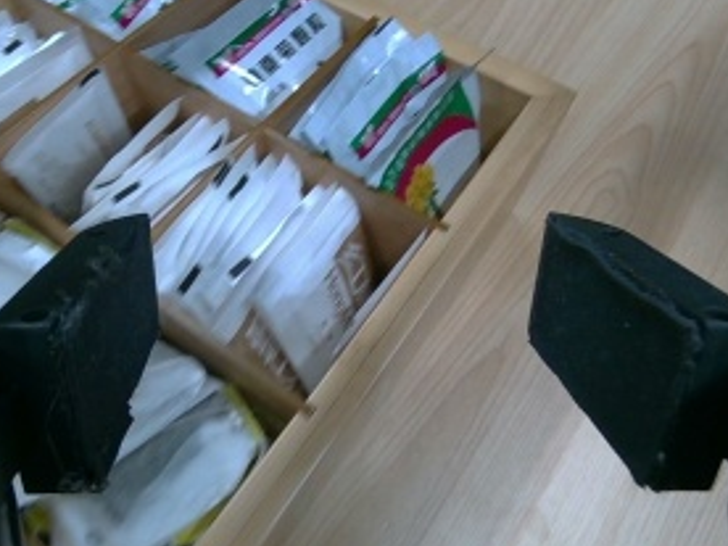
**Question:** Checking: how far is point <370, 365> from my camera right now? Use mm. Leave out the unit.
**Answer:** 155

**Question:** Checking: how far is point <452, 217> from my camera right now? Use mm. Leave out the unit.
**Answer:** 179

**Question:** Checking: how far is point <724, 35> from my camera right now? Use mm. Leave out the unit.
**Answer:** 350

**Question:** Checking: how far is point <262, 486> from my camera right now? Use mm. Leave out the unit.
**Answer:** 137

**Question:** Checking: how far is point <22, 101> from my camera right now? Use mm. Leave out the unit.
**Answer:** 202

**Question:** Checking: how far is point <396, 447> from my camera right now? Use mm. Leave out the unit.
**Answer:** 217

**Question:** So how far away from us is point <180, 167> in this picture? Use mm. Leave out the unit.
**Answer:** 185

